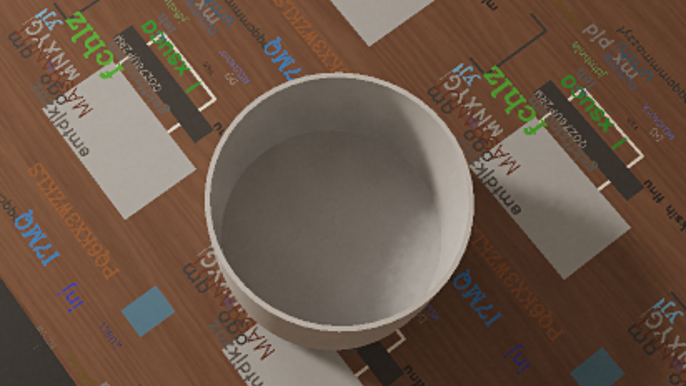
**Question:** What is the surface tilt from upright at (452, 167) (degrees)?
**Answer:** 1

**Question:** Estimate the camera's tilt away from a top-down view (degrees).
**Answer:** 17

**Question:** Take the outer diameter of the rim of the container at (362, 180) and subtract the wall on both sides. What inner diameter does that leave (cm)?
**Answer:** 11.9

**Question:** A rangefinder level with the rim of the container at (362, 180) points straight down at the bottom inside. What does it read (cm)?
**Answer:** 7.0

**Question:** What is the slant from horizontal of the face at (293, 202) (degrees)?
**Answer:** 0

